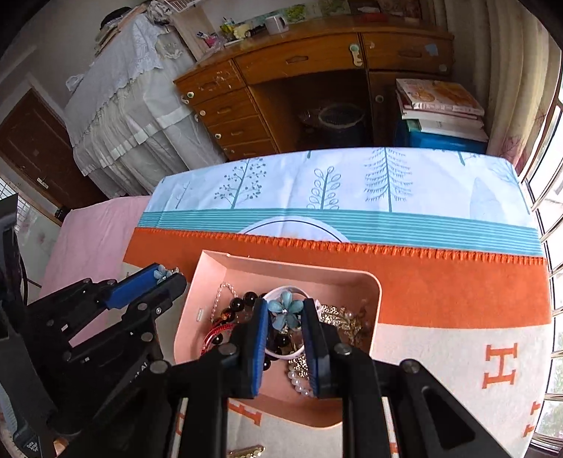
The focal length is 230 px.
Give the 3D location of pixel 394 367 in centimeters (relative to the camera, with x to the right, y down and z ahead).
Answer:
(4.2, 5.1, 6.5)

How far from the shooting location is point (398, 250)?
20.7cm

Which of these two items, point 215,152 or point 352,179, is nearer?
point 352,179

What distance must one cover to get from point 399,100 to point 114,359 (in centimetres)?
81.2

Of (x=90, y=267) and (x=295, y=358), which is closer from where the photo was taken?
(x=295, y=358)

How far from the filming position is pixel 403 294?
185 millimetres

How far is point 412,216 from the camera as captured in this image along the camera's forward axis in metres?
0.220

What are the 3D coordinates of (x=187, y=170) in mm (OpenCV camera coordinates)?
(-580, -369, 1289)

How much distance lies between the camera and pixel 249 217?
29.7 cm

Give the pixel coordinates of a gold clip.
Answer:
(246, 454)

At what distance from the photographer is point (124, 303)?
0.136 metres

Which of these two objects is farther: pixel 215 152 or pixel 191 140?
pixel 215 152

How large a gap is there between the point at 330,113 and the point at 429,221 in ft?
3.444

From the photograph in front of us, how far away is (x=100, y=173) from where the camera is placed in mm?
1534

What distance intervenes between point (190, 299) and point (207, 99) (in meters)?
1.037

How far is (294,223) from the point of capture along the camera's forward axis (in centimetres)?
26.8

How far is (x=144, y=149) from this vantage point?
3.840 ft

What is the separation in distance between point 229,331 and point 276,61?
2.974 ft
